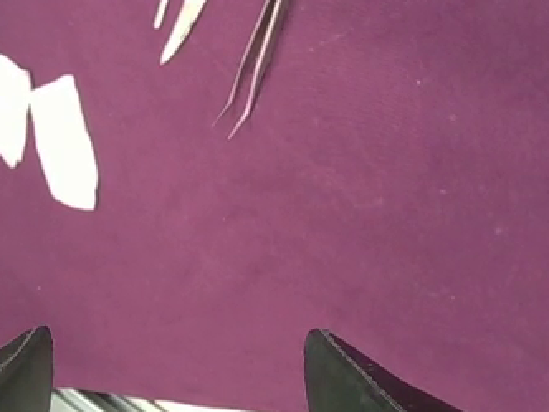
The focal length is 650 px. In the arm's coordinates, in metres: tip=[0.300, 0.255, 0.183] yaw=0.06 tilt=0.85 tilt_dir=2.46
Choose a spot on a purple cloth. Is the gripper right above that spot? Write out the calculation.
Purple cloth: pixel (455, 187)
Going straight down, the gripper lands at: (441, 203)
Error right in the picture ≈ 0.004 m
Error up in the picture ≈ 0.008 m
Picture right, in the arm's axes = (cos(yaw), sin(yaw)) = (cos(0.06), sin(0.06)) = (0.998, 0.060)
Picture up, in the arm's axes = (-sin(yaw), cos(yaw)) = (-0.060, 0.998)
Move = error right · picture right + error up · picture up = 0.004 · (0.998, 0.060) + 0.008 · (-0.060, 0.998) = (0.004, 0.008) m
Goal = tip + move = (0.300, 0.255) + (0.004, 0.008) = (0.304, 0.263) m
Distance to move = √(0.004² + 0.008²) = 0.009 m
Lined up (within 0.02 m)? 0.009 < 0.02, so yes
